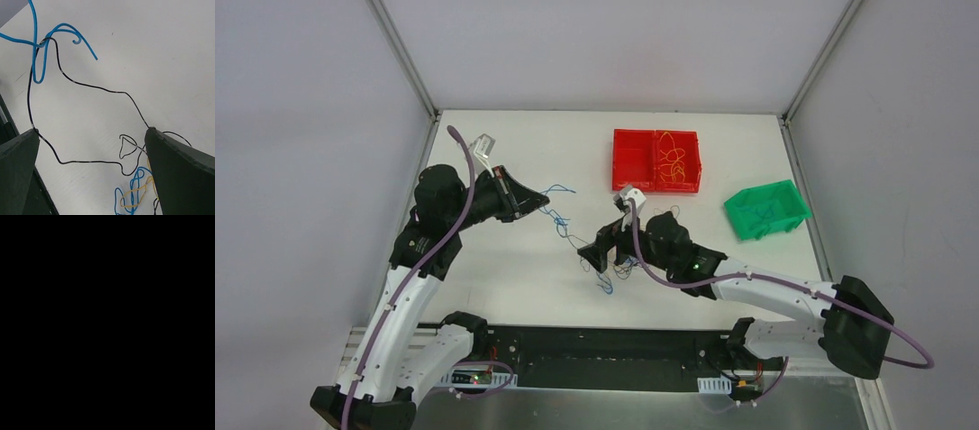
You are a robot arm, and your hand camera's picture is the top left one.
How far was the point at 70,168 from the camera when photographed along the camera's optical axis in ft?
1.024

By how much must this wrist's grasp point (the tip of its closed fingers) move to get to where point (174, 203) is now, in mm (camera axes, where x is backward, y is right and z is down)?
(49, 48, 31)

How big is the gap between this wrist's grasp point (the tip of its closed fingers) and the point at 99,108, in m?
0.188

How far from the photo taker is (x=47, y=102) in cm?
37.5

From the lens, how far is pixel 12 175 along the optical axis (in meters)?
0.096

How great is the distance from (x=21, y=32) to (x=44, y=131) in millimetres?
295

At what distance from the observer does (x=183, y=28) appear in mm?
343

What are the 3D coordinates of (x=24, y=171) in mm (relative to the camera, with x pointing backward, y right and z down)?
(-113, -51, 39)

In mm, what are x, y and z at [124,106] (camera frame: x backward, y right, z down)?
(-323, 26, -2)

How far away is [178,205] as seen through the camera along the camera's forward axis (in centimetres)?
9.5

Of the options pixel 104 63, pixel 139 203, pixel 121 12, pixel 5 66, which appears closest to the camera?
pixel 139 203

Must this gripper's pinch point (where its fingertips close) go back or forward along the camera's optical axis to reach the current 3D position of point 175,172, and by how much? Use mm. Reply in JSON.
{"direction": "back", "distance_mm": 51}

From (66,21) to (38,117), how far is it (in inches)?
9.14

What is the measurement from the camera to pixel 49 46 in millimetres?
430

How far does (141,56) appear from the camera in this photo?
1.136ft

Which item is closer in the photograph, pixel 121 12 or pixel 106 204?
pixel 106 204

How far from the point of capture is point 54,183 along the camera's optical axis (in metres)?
0.311

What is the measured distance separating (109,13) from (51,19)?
0.499 feet

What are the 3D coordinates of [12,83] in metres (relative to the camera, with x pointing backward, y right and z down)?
(-0.427, -0.220, -0.055)

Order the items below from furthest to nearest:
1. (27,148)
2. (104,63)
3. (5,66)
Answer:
(5,66) → (104,63) → (27,148)

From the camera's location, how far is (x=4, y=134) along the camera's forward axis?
1.238 feet

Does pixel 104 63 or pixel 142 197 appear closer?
pixel 142 197

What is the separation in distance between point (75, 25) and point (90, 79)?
14.9 cm

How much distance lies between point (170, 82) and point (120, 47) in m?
0.116

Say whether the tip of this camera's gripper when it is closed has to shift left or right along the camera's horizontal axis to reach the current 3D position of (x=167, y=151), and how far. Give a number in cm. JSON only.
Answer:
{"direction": "right", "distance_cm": 4.7}

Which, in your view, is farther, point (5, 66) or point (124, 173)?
point (5, 66)

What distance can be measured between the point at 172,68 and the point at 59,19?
292mm
